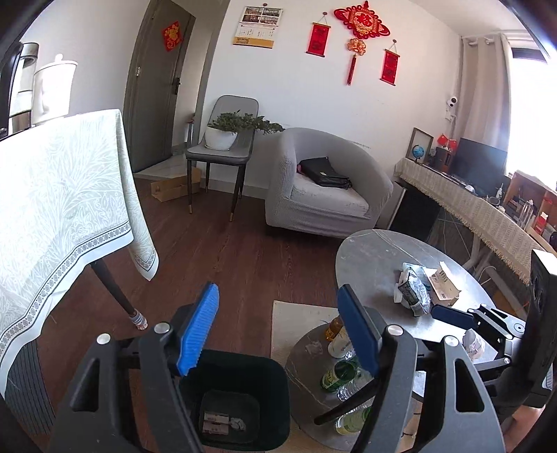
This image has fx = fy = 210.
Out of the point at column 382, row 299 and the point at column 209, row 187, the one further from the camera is the point at column 209, row 187.
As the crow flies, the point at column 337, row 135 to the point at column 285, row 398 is 5.6 feet.
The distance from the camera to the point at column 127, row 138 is 5.2 feet.
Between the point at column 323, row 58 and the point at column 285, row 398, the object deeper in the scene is the point at column 323, row 58.
